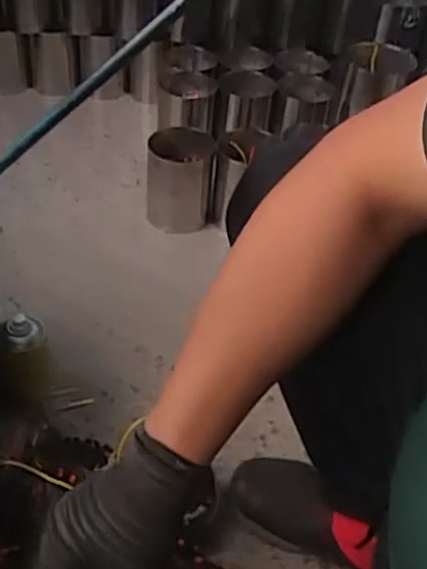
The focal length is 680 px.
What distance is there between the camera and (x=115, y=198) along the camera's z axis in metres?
1.367

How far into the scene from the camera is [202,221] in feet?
4.240

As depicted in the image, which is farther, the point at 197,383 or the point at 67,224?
the point at 67,224

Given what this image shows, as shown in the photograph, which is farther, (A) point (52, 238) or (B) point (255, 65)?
(B) point (255, 65)

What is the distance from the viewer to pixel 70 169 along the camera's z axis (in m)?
1.402

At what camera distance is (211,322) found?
0.487m

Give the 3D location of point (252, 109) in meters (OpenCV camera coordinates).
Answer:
(0.076, -0.353, 1.371)

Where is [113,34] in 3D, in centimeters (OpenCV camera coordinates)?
(-24.0, -59.7, 160.0)

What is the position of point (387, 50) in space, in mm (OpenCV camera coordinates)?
(293, -399, 1167)

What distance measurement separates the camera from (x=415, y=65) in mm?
1134

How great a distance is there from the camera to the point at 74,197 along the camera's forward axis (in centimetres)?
134.3

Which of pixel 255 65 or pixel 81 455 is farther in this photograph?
pixel 255 65

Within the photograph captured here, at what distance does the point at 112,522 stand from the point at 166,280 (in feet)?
2.372

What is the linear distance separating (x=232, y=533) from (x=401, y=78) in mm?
764

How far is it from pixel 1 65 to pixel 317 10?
76.2cm

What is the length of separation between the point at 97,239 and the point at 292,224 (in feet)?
2.786

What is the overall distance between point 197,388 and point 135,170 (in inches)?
38.79

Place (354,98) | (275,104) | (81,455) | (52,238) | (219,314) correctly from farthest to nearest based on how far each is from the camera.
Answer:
(275,104)
(52,238)
(354,98)
(81,455)
(219,314)

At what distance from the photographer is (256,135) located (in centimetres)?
126.8

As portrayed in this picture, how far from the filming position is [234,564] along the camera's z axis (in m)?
0.837

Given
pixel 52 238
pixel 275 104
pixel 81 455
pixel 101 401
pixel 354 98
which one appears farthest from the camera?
pixel 275 104

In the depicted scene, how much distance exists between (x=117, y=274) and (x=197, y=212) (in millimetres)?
198

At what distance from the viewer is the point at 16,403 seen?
0.870m
